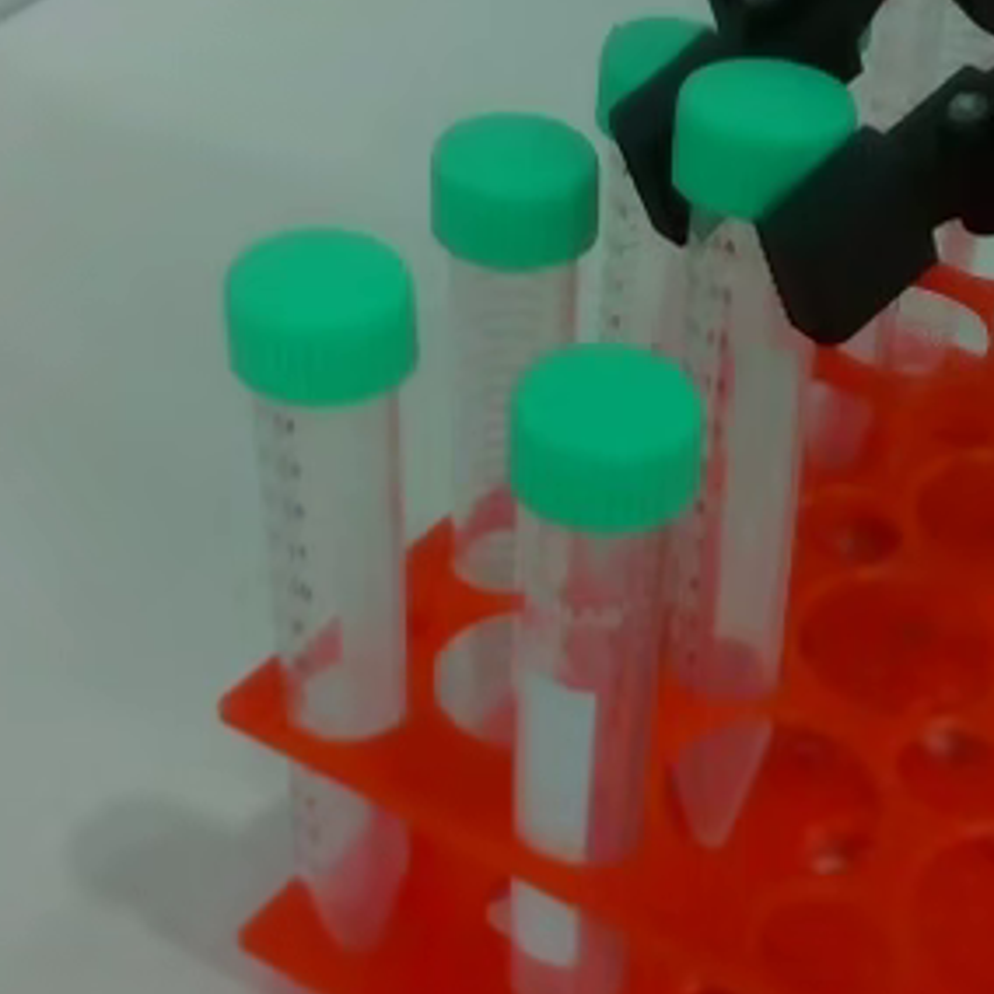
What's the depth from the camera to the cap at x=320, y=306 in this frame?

23cm

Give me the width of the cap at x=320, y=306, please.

2cm

